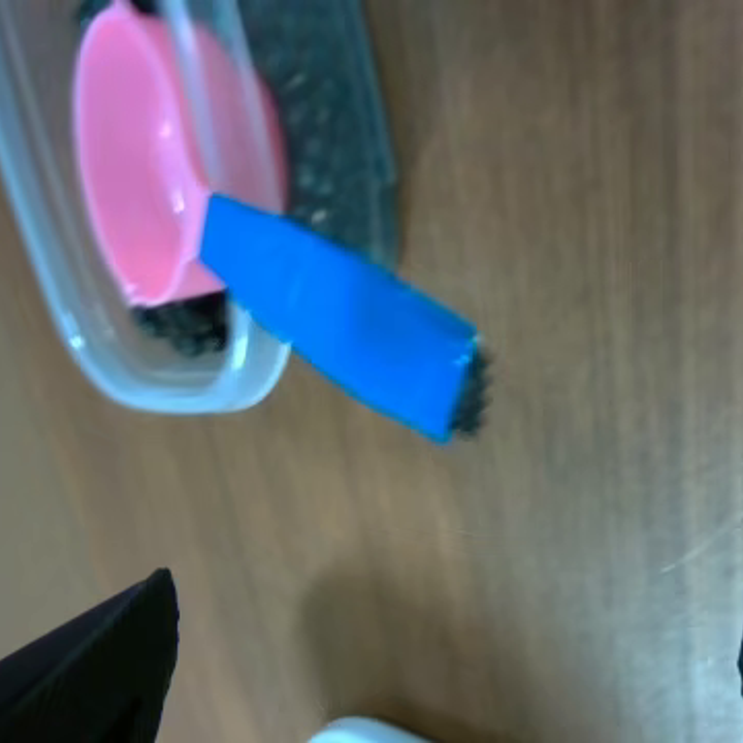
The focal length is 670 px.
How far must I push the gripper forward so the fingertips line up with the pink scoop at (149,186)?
It's 136 mm.

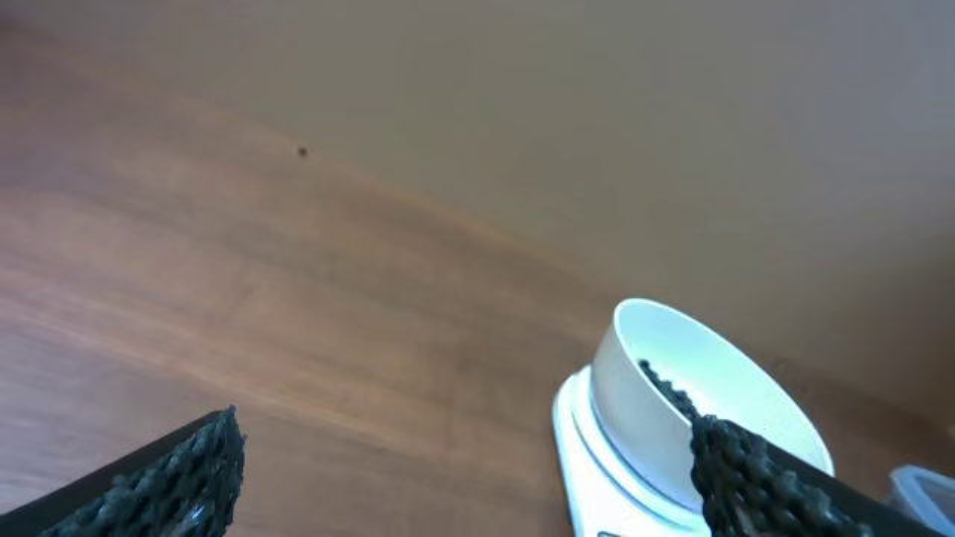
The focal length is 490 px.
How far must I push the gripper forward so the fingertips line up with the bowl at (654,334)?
It's 268 mm.

